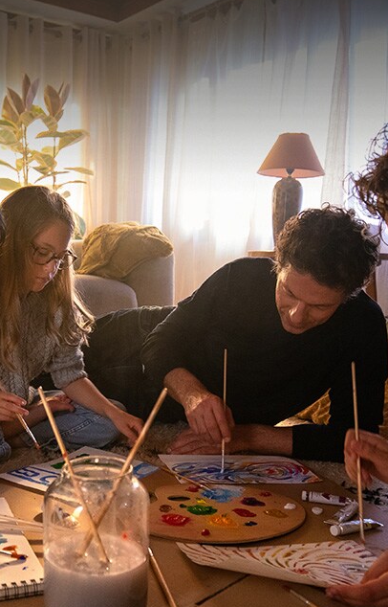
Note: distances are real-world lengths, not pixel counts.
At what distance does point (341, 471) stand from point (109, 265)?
1.74 metres

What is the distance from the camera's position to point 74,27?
5.50 meters

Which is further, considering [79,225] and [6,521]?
[79,225]

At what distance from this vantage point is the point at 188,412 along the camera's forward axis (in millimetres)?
1665

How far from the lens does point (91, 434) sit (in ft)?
6.95

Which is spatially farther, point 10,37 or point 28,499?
point 10,37

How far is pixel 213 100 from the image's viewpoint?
4.82 metres

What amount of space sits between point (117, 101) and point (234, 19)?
1400mm

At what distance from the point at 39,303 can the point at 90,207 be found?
376 centimetres

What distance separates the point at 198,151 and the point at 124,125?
99cm

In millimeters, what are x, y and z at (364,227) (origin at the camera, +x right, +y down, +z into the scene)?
(381, -171, 1621)

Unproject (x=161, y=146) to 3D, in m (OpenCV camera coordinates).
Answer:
(-0.25, -1.18, 5.40)

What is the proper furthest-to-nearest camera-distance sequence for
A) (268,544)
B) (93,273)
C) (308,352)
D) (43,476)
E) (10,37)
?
(10,37)
(93,273)
(308,352)
(43,476)
(268,544)

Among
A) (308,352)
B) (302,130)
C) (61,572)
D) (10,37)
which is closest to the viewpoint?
(61,572)

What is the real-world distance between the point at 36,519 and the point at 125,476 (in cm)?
29

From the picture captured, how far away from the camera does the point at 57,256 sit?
184 cm

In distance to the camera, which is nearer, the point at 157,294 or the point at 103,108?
the point at 157,294

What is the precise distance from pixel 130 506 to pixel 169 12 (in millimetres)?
4867

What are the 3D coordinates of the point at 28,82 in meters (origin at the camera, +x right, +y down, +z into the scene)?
(-0.91, -1.21, 3.94)

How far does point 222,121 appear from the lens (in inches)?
187

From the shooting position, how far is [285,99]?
4262 millimetres

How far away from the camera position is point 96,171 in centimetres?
569

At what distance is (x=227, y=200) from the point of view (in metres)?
4.74
